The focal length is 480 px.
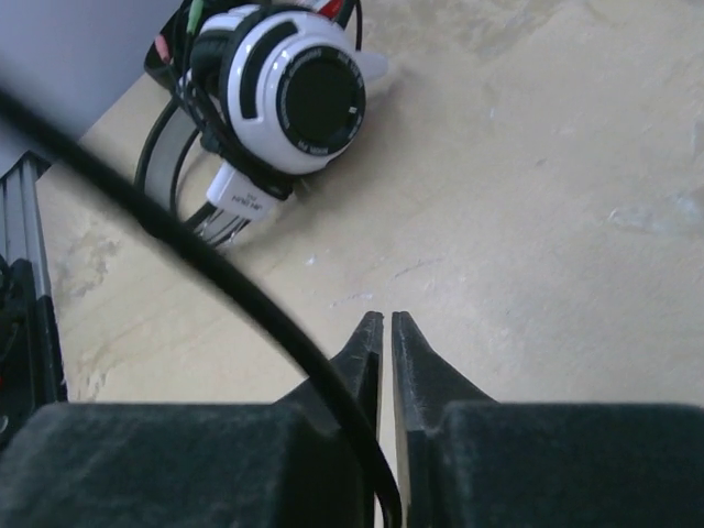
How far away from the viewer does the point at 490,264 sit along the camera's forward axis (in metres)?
0.256

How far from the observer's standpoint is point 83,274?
1.522 feet

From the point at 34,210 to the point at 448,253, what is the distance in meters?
0.517

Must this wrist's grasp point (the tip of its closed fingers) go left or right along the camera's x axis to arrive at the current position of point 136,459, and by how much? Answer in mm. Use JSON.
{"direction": "left", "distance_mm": 25}

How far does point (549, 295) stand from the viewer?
0.232 m

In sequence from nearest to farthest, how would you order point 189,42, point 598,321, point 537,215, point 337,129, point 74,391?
point 598,321 → point 537,215 → point 337,129 → point 74,391 → point 189,42

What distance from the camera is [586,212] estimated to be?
0.240 metres

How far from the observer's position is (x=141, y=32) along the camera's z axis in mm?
603

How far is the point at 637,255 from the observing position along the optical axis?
0.715 ft

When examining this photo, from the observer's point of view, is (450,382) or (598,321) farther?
(598,321)

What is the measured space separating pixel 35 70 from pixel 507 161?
57.8cm

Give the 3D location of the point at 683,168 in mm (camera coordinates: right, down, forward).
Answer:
(165, -47, 223)

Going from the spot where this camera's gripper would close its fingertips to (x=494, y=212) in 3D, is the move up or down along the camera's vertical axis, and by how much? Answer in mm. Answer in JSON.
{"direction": "up", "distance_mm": 47}

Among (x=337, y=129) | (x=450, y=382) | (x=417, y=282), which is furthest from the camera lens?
(x=337, y=129)

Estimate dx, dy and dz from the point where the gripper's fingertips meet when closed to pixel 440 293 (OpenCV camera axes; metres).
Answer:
(0.039, -0.001, 0.115)

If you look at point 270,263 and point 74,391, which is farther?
point 74,391

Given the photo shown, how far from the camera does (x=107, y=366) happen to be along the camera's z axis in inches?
15.27

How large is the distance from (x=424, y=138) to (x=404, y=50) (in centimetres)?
9.4

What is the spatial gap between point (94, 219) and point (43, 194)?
0.452ft

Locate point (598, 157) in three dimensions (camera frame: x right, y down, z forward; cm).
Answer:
(13.4, -5.8, 24.9)

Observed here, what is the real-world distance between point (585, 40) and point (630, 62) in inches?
1.40

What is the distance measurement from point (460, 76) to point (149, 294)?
11.54 inches

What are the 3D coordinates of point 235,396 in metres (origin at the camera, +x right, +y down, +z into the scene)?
(-0.073, 0.084, 0.308)

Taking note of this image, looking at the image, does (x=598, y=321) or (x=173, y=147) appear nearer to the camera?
(x=598, y=321)

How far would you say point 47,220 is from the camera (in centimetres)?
54.9

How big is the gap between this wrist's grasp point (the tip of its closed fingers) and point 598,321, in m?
0.124

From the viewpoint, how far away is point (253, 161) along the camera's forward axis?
0.308 m
